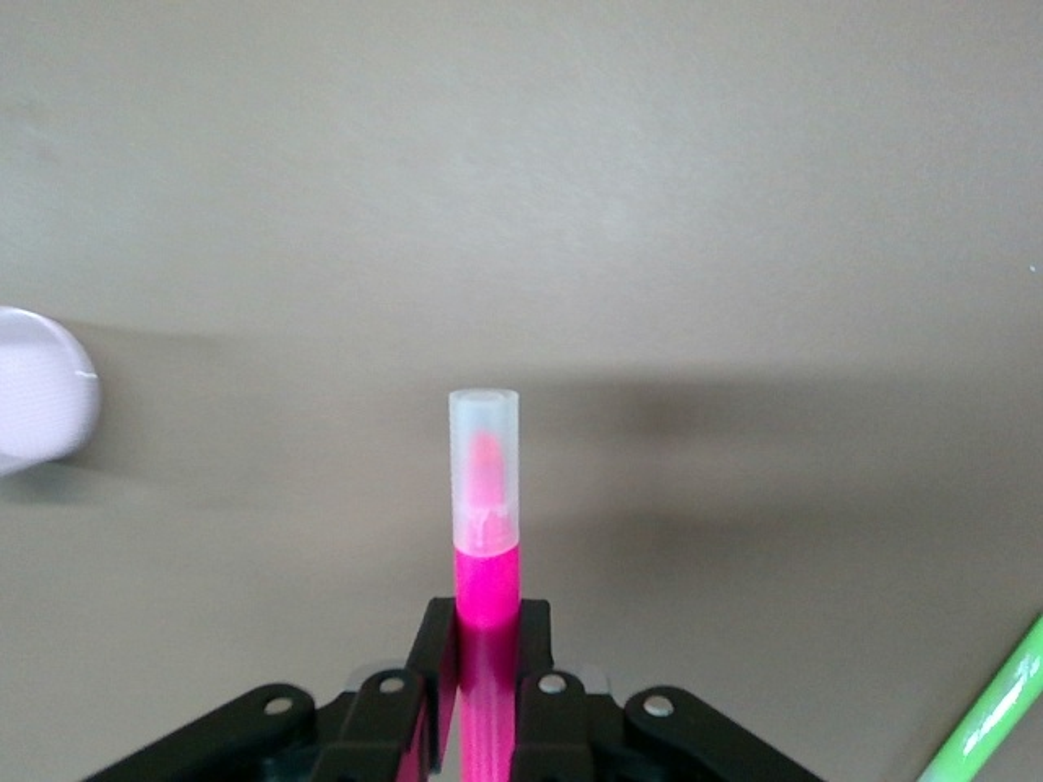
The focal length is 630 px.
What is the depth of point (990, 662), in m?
0.30
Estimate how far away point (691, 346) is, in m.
0.29
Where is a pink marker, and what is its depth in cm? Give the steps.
Location: (483, 416)
Edge pixels: (457, 586), (519, 585)
Size in pixels = √((519 − 457)² + (586 − 585)²) = 62 px
True size ≈ 1.4 cm
Distance from the camera = focal length × true size ÷ size in pixels = 630 × 1.4 ÷ 62 = 14.2 cm
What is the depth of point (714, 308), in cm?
28.2
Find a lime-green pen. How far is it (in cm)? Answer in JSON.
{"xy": [1007, 696], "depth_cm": 28.7}
